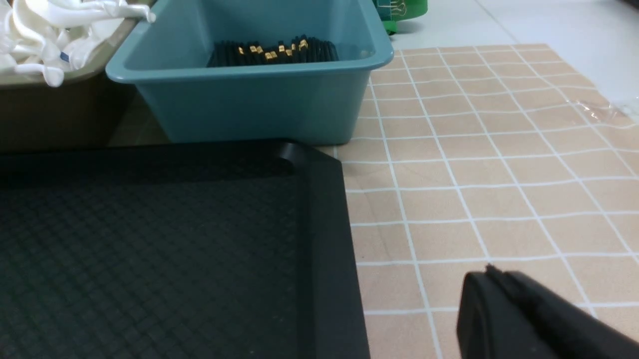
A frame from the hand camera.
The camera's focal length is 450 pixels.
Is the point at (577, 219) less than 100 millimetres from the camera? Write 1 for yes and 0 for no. 0
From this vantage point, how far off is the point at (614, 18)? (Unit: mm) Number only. 706
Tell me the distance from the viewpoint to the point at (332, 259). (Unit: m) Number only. 0.276
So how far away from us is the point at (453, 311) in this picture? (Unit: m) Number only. 0.287
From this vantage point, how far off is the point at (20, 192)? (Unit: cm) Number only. 38.3
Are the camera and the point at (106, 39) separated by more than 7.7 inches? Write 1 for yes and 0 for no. 1
